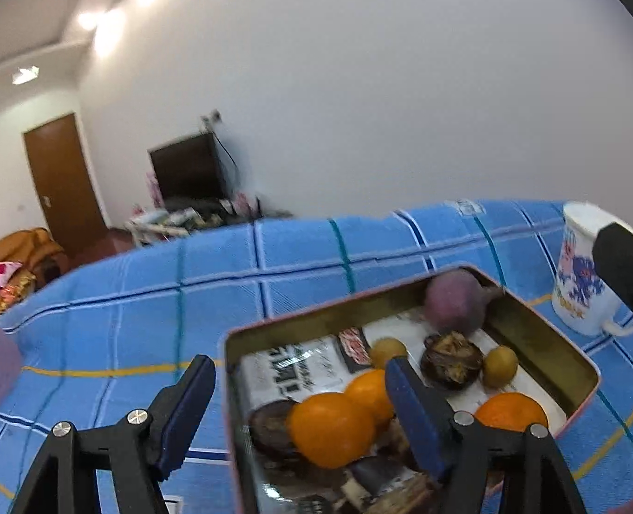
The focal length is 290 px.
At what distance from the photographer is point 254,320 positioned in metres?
0.23

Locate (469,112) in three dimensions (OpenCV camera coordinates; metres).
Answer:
(0.578, -0.558, 0.866)

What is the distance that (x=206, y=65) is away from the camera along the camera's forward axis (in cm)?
138.7

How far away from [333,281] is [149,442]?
0.20 m

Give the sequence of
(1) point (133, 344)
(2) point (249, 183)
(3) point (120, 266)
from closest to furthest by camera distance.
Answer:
(1) point (133, 344)
(3) point (120, 266)
(2) point (249, 183)

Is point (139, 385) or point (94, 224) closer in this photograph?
point (139, 385)

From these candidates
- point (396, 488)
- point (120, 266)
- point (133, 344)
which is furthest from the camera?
point (120, 266)

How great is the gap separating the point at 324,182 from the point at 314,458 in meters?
1.36

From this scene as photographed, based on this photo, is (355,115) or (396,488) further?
(355,115)

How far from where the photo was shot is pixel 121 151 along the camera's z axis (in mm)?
2416

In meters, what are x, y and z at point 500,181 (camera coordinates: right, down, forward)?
(0.713, -0.308, 0.917)

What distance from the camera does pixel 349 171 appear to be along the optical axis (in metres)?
1.28

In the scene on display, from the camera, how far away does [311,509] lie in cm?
10.3

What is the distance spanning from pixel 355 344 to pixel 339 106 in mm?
1207

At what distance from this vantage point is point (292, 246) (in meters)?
0.27

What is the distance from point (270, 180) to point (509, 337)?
1521mm

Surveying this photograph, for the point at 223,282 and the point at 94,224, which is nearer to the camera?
the point at 223,282

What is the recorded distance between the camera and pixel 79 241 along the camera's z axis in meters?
3.15

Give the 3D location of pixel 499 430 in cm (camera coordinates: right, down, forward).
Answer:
(5.6, 4.9, 6.0)

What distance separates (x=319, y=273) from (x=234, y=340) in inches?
4.18

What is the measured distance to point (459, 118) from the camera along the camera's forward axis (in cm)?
90.4

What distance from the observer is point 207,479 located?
0.384ft

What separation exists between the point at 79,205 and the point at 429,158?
442.0 cm
